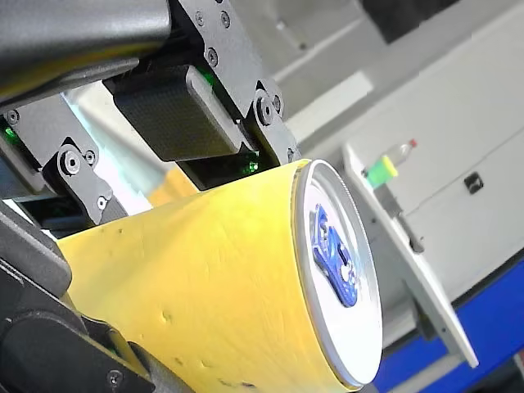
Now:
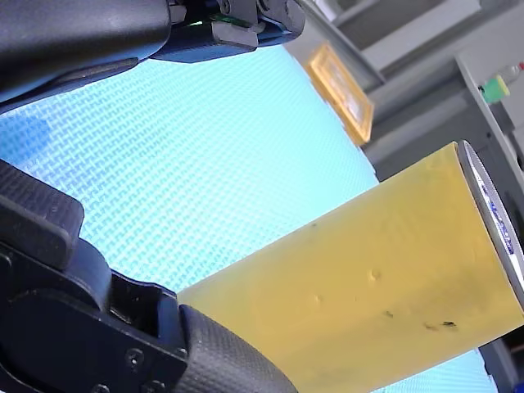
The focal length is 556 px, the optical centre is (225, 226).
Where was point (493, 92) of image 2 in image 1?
[379, 174]
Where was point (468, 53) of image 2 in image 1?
[357, 139]
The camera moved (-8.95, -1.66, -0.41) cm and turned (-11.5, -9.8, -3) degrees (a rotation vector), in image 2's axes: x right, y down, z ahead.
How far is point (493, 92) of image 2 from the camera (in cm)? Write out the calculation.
Same point in image 1: (379, 174)
Lens distortion: too large to triangulate
Estimated depth ~ 149.0 cm
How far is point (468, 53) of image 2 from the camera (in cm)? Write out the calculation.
Same point in image 1: (357, 139)
Lens distortion: too large to triangulate
Estimated depth ~ 205.7 cm
